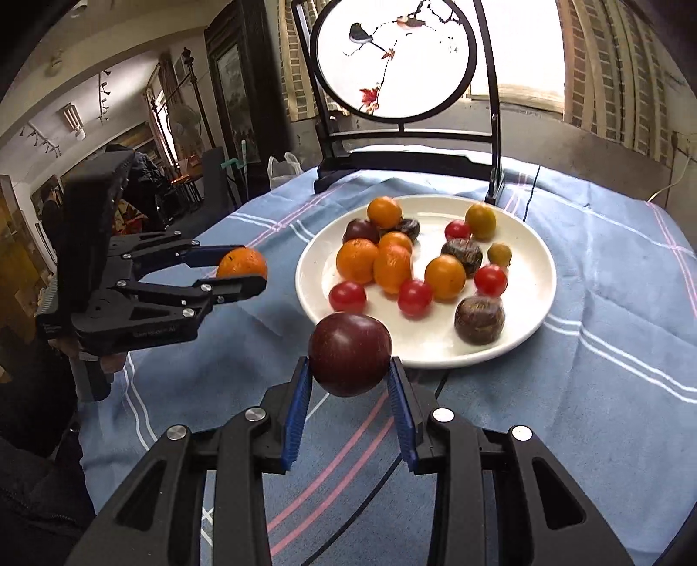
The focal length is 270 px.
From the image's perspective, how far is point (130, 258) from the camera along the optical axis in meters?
0.152

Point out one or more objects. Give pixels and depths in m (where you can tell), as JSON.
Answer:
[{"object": "dark red plum", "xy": [351, 353], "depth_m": 0.108}, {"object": "orange", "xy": [242, 262], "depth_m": 0.192}, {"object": "blue checked tablecloth", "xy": [610, 392]}]

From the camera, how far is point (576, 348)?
165mm

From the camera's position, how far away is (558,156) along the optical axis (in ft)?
2.242

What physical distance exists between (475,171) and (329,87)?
314 mm

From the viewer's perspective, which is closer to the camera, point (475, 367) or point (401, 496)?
point (401, 496)

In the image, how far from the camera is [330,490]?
13.9cm

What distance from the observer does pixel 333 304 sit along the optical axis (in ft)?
0.753

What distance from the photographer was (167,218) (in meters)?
3.024

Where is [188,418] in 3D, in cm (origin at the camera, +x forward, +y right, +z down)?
(18.9, -14.3, 10.8)

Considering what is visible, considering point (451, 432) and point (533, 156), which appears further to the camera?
point (533, 156)

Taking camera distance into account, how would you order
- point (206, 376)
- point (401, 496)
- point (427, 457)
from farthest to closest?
point (206, 376) > point (401, 496) > point (427, 457)

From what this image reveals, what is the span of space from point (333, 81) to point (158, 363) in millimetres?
538

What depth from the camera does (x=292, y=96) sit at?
3.192 ft

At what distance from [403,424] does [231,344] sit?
218 mm

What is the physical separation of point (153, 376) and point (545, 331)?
1.295 feet

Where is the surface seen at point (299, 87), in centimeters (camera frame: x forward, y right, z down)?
(95.1, -23.6, -97.2)

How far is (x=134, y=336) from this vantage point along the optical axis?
0.370 feet
